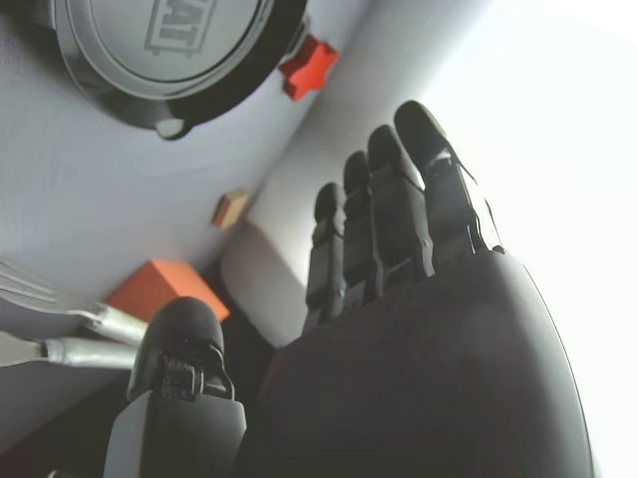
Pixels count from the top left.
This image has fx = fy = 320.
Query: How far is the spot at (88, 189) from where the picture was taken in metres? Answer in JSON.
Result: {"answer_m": 0.231}
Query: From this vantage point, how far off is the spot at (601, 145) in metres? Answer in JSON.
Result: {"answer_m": 0.313}
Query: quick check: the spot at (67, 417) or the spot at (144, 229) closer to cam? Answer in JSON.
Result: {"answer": "spot at (144, 229)"}
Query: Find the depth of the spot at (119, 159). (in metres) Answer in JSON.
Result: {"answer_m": 0.231}
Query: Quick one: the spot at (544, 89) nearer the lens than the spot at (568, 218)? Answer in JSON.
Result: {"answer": true}
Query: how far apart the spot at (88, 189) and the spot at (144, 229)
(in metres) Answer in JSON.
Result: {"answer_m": 0.095}
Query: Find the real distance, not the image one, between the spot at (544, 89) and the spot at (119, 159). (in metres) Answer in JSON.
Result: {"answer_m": 0.373}
